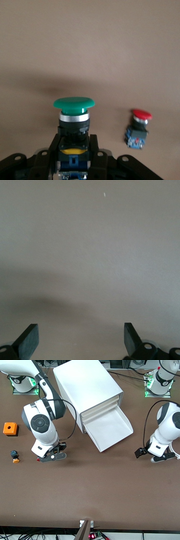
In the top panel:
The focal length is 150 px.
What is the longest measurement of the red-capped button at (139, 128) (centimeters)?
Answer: 8.2 centimeters.
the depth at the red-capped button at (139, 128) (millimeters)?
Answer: 299 millimeters.
